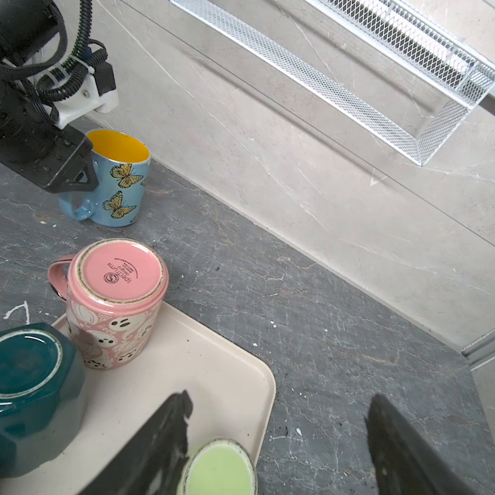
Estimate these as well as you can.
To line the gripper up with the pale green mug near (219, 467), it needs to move 44 mm left.
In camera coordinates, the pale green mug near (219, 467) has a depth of 217 mm.
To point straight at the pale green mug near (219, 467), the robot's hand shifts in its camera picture down.
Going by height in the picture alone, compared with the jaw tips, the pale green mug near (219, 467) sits lower.
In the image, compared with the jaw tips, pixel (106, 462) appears lower.
